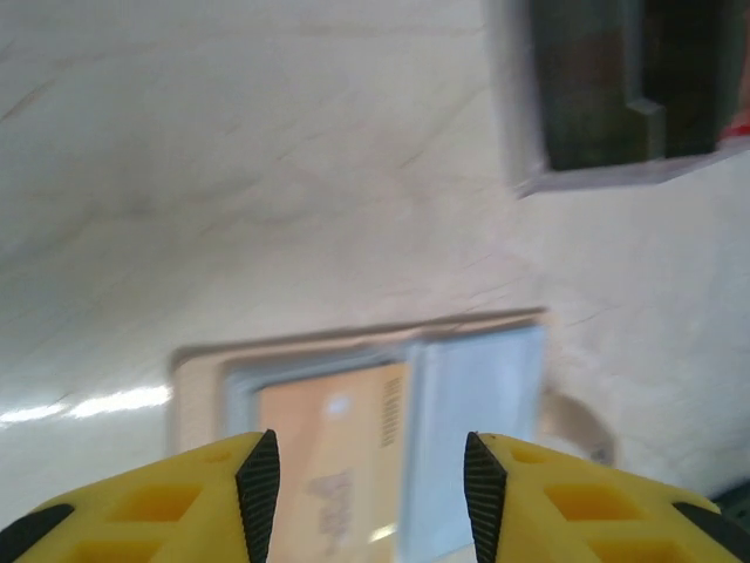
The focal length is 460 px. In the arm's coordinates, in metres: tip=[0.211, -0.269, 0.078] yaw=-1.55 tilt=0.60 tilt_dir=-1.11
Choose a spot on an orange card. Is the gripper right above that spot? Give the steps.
Orange card: pixel (334, 458)
Where the gripper would land: (267, 361)
Error right in the image ≈ 0.017 m
Error up in the image ≈ -0.034 m
Image right, in the arm's axes = (cos(yaw), sin(yaw)) = (cos(-1.55), sin(-1.55)) = (0.021, -1.000)
Image up, in the arm's axes = (-sin(yaw), cos(yaw)) = (1.000, 0.021)
Move = error right × image right + error up × image up = 0.017 × (0.021, -1.000) + (-0.034) × (1.000, 0.021) = (-0.034, -0.018) m
Target = tip + move = (0.211, -0.269) + (-0.034, -0.018) = (0.177, -0.287) m
Length of the move = √((-0.034)² + (-0.018)²) = 0.038 m
Lined up (within 0.02 m)? 0.038 ≥ 0.02, so no
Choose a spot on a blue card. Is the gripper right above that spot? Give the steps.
Blue card: pixel (474, 422)
Where the gripper would land: (267, 361)
Error right in the image ≈ 0.082 m
Error up in the image ≈ -0.041 m
Image right, in the arm's axes = (cos(yaw), sin(yaw)) = (cos(-1.55), sin(-1.55)) = (0.021, -1.000)
Image up, in the arm's axes = (-sin(yaw), cos(yaw)) = (1.000, 0.021)
Move = error right × image right + error up × image up = 0.082 × (0.021, -1.000) + (-0.041) × (1.000, 0.021) = (-0.039, -0.083) m
Target = tip + move = (0.211, -0.269) + (-0.039, -0.083) = (0.172, -0.352) m
Length of the move = √((-0.039)² + (-0.083)²) = 0.092 m
Lined up (within 0.02 m)? 0.092 ≥ 0.02, so no
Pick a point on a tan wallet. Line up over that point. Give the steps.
Tan wallet: pixel (199, 399)
Where the gripper would land: (267, 361)
Error right in the image ≈ -0.021 m
Error up in the image ≈ -0.008 m
Image right, in the arm's axes = (cos(yaw), sin(yaw)) = (cos(-1.55), sin(-1.55)) = (0.021, -1.000)
Image up, in the arm's axes = (-sin(yaw), cos(yaw)) = (1.000, 0.021)
Move = error right × image right + error up × image up = -0.021 × (0.021, -1.000) + (-0.008) × (1.000, 0.021) = (-0.008, 0.021) m
Target = tip + move = (0.211, -0.269) + (-0.008, 0.021) = (0.203, -0.248) m
Length of the move = √((-0.008)² + 0.021²) = 0.022 m
Already lined up (within 0.02 m)? 0.022 ≥ 0.02, so no
